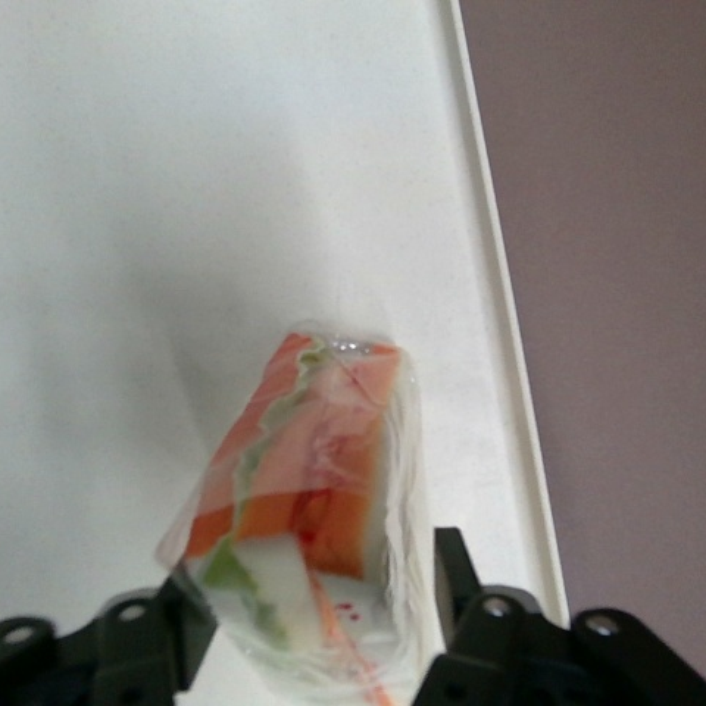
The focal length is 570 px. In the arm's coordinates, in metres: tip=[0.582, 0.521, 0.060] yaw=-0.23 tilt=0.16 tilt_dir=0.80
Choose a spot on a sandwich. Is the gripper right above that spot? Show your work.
Sandwich: at (319, 456)
Where the gripper would land: (334, 548)
Gap right in the picture ≈ -0.003 m
Gap up in the picture ≈ 0.029 m
Picture right, in the arm's axes = (cos(yaw), sin(yaw)) = (cos(-0.23), sin(-0.23)) = (0.974, -0.228)
Picture up, in the arm's axes = (-sin(yaw), cos(yaw)) = (0.228, 0.974)
Move = gap right · picture right + gap up · picture up = -0.003 · (0.974, -0.228) + 0.029 · (0.228, 0.974) = (0.004, 0.029) m
Goal = tip + move = (0.582, 0.521) + (0.004, 0.029) = (0.586, 0.550) m
Distance to move = √(0.004² + 0.029²) = 0.029 m
Lined up (within 0.02 m)? 0.029 ≥ 0.02, so no
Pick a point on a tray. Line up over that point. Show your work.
Tray: at (112, 219)
Where the gripper would land: (334, 548)
Gap right in the picture ≈ -0.081 m
Gap up in the picture ≈ 0.107 m
Picture right, in the arm's axes = (cos(yaw), sin(yaw)) = (cos(-0.23), sin(-0.23)) = (0.974, -0.228)
Picture up, in the arm's axes = (-sin(yaw), cos(yaw)) = (0.228, 0.974)
Move = gap right · picture right + gap up · picture up = -0.081 · (0.974, -0.228) + 0.107 · (0.228, 0.974) = (-0.054, 0.123) m
Goal = tip + move = (0.582, 0.521) + (-0.054, 0.123) = (0.528, 0.644) m
Distance to move = √((-0.054)² + 0.123²) = 0.134 m
Lined up already (within 0.02 m)? 0.134 ≥ 0.02, so no
